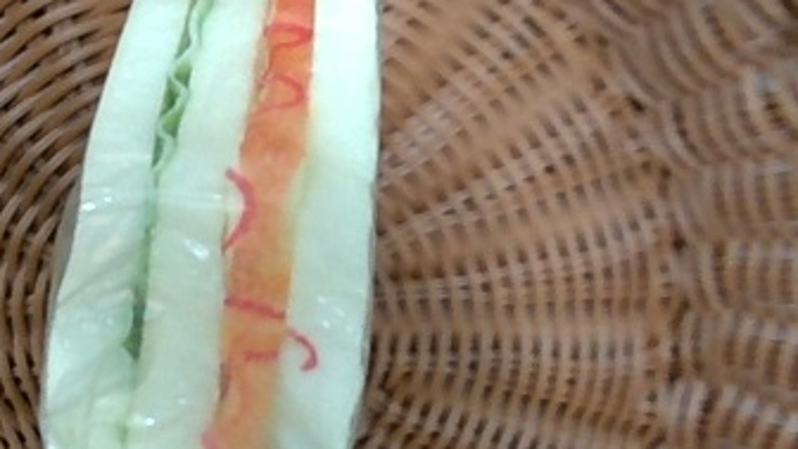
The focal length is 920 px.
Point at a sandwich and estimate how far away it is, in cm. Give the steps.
Pixel: (214, 338)
Edges: (47, 339), (367, 361)
Size in pixels = √((367 − 47)² + (361 − 339)²) = 321 px
Physical size ≈ 4.9 cm
Depth = focal length × physical size ÷ size in pixels = 920 × 4.9 ÷ 321 = 14.0 cm
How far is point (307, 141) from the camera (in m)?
0.150
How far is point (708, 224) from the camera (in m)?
0.211
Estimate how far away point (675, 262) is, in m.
0.223
